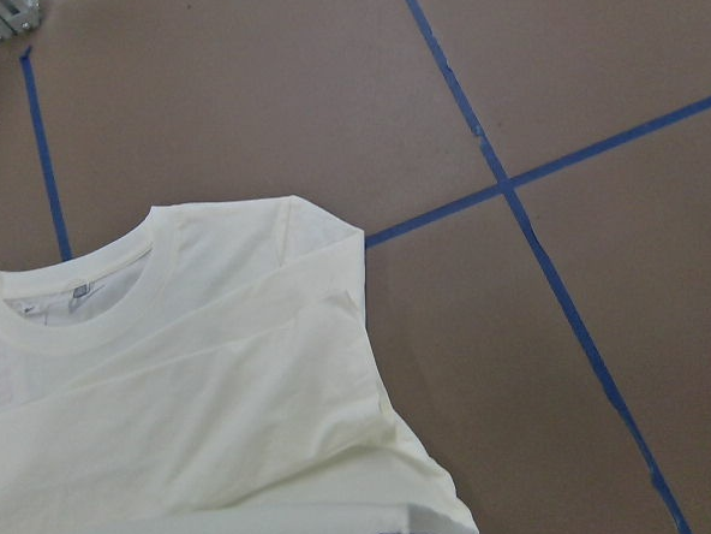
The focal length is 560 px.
Operator: The surface at (x=234, y=391) closer than 0.27 m to the lens?
Robot: no
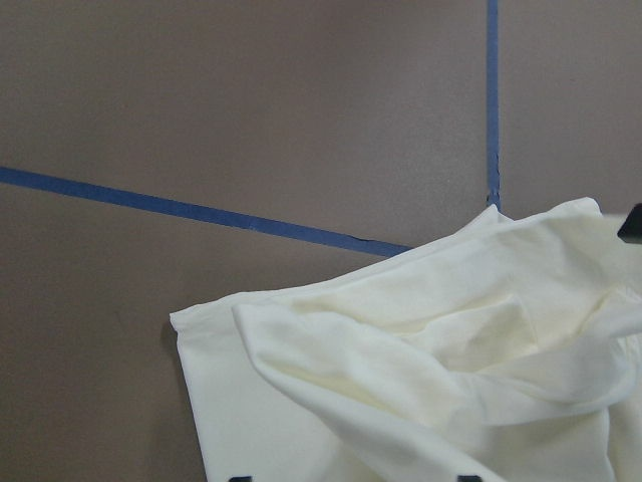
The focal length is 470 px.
Operator: The surface at (x=502, y=278) closer than 0.5 m to the lens?
Robot: yes
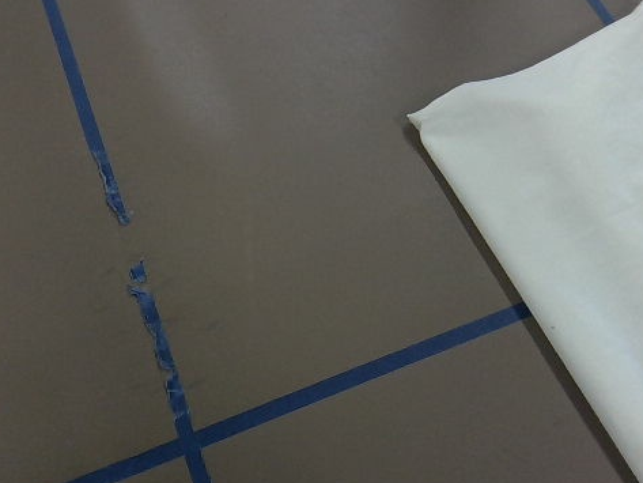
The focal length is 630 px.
Operator: The surface at (x=426, y=91) closer than 0.2 m to the lens?
Robot: no
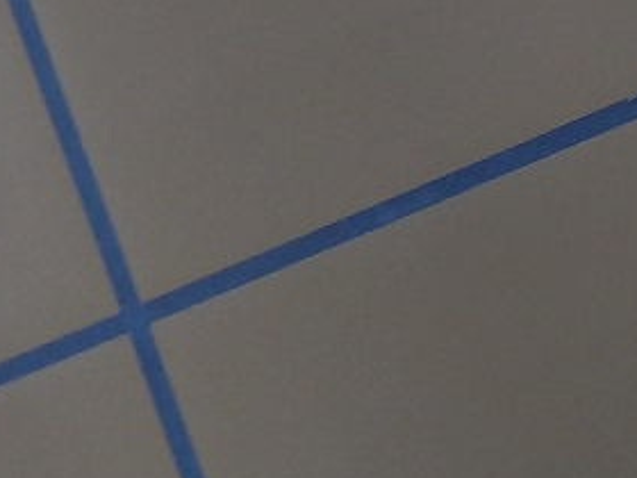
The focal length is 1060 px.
Operator: The surface at (x=30, y=235) closer than 0.3 m to the lens?
Robot: no
